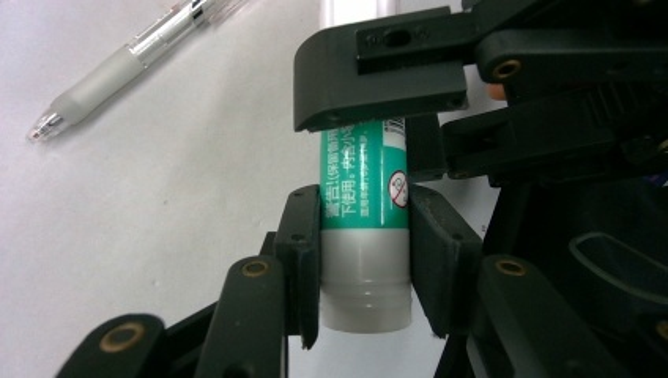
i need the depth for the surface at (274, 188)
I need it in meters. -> around 0.16 meters
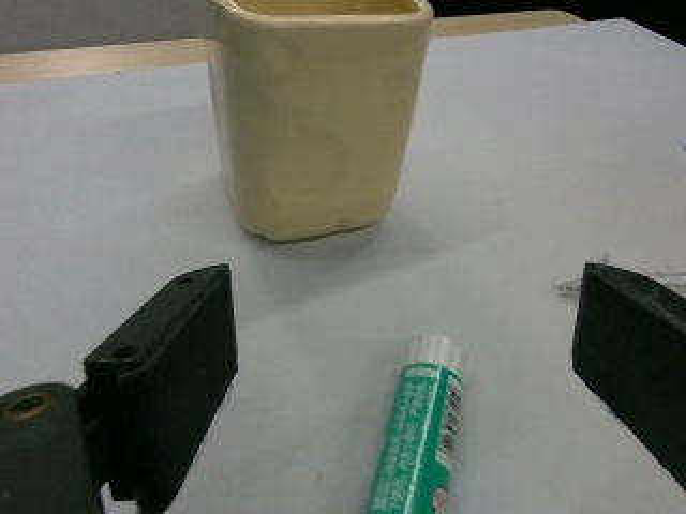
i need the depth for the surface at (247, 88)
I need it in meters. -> around 0.18 meters
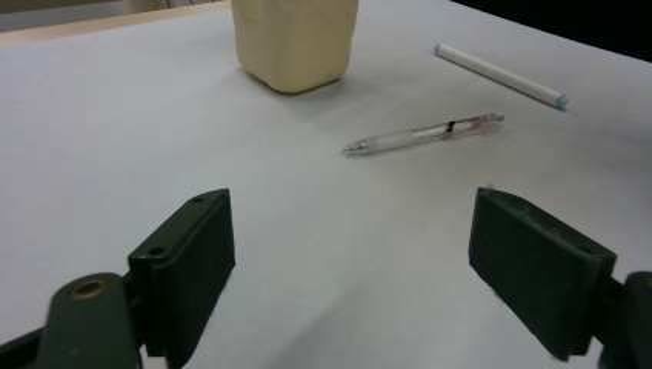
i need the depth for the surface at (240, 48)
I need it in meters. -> around 0.29 meters
